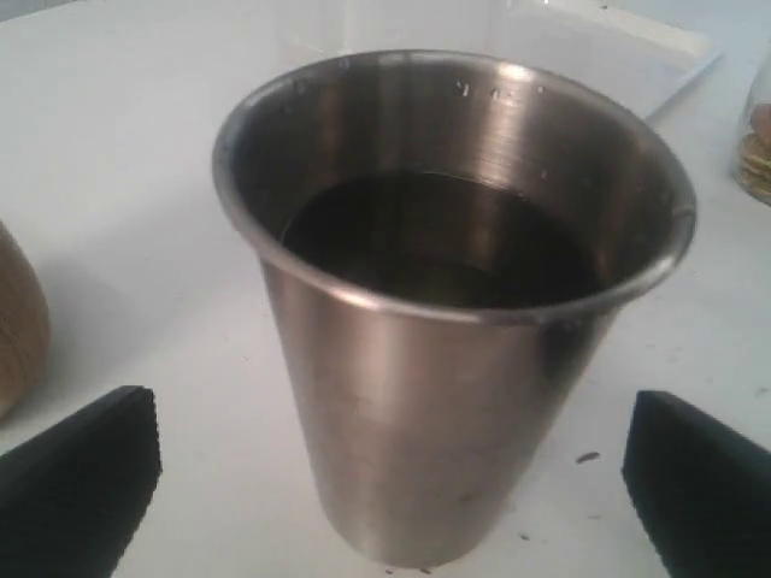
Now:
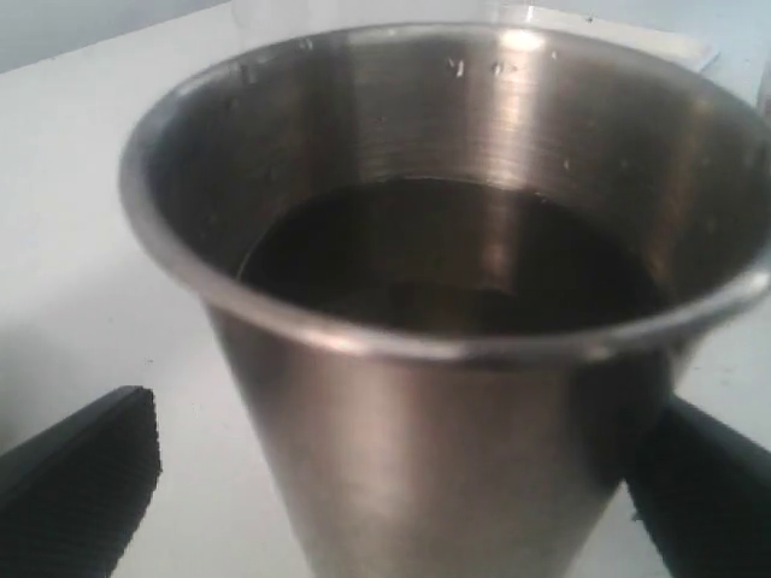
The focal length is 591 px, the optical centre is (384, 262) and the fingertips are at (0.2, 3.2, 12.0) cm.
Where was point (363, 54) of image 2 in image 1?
[388, 73]
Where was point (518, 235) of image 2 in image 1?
[499, 225]
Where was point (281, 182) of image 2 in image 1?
[315, 168]
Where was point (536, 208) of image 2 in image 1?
[516, 205]
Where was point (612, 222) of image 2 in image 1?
[573, 224]
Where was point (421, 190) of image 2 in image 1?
[426, 182]
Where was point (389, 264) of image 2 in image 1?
[395, 238]
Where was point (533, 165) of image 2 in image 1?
[517, 171]
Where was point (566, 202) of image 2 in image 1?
[541, 203]
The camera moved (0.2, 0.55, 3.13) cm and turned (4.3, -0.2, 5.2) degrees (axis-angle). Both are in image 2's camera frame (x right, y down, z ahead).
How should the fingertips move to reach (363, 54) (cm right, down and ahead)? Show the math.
Same point in image 1: (388, 73)
Lens distortion: small
With the camera's turn undone = (388, 73) rotated by (-4.3, 0.2, -5.2) degrees = (375, 121)
Disparity in y = 121 − 54 = 67 px
Pixels from centre = 121 − 262 = -141 px
Depth = (focal length × move down − pixels from centre × move ahead) / disparity = (591 × 0.55 − (-141) × 3.13) / 67 = (325.05 − (-441.33)) / 67 = 766.38 / 67 = 11.4 cm
Right of the camera = (x − centre x) × depth / focal length = (363 − 384) × 11.4 / 591 = -0.4 cm
Down from the camera = (y − centre y) × depth / focal length = (54 − 262) × 11.4 / 591 = -4.0 cm
From the fingertips = (right, down, depth) − fingertips = (-0.4, -4.0, 11.4) − (0.2, 3.2, 12.0) = (-0.6, -7.2, -0.6) cm
Between the fingers? no
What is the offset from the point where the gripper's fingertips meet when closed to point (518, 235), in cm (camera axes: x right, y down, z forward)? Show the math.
Same point in image 1: (499, 225)
Lens distortion: small
With the camera's turn undone = (499, 225) rotated by (-4.3, 0.2, -5.2) degrees = (499, 259)
Disparity in y = 259 − 235 = 24 px
Pixels from centre = 259 − 262 = -3 px
Depth = (focal length × move down − pixels from centre × move ahead) / disparity = (591 × 0.55 − (-3) × 3.13) / 24 = (325.05 − (-9.39)) / 24 = 334.44 / 24 = 13.9 cm
Right of the camera = (x − centre x) × depth / focal length = (518 − 384) × 13.9 / 591 = 3.2 cm
Down from the camera = (y − centre y) × depth / focal length = (235 − 262) × 13.9 / 591 = -0.6 cm
From the fingertips = (right, down, depth) − fingertips = (3.2, -0.6, 13.9) − (0.2, 3.2, 12.0) = (3.0, -3.8, 1.9) cm
Between the fingers? no
